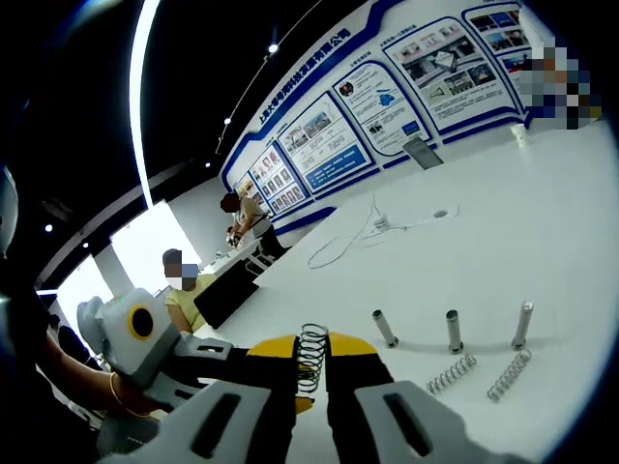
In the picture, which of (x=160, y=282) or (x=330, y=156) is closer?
(x=330, y=156)

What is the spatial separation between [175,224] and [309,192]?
3.038 metres

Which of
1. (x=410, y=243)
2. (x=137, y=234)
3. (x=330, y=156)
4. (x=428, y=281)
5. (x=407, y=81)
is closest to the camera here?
(x=428, y=281)

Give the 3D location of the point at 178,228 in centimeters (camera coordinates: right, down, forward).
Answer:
(-294.6, -22.9, 375.4)

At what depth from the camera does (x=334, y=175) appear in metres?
2.649

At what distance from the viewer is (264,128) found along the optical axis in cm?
284.0

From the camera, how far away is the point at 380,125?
6.123 ft

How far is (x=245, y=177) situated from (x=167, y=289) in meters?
2.908

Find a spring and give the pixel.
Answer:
(311,355)

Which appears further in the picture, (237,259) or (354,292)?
(237,259)

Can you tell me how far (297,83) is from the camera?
6.748ft

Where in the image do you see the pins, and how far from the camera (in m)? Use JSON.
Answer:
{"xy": [453, 332], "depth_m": 0.140}

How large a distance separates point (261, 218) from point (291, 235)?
4.818 ft

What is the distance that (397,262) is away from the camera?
1.223 ft

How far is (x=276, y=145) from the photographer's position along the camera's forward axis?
9.578ft

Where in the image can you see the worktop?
[542,221]

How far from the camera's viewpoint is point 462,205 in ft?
1.284

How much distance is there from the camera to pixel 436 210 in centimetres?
45.6

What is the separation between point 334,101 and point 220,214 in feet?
11.854

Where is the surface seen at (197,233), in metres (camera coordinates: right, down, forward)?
(-2.588, -0.127, 4.052)
